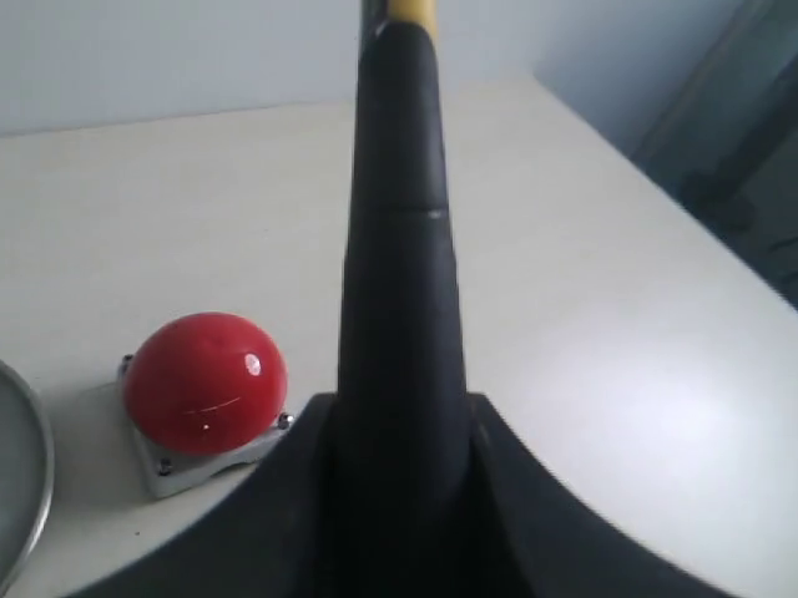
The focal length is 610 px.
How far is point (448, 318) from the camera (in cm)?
9.6
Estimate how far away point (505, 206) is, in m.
0.662
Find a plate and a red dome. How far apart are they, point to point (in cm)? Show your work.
Plate: at (26, 436), depth ≈ 34.1 cm
Red dome: at (203, 391), depth ≈ 33.4 cm
Offset in the image plane ≈ 10.2 cm
Depth offset = 34.1 − 33.4 = 0.7 cm
Total distance = √(offset in the image plane² + depth offset²) = √(10.2² + 0.7²) = 10.2 cm
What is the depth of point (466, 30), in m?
0.760
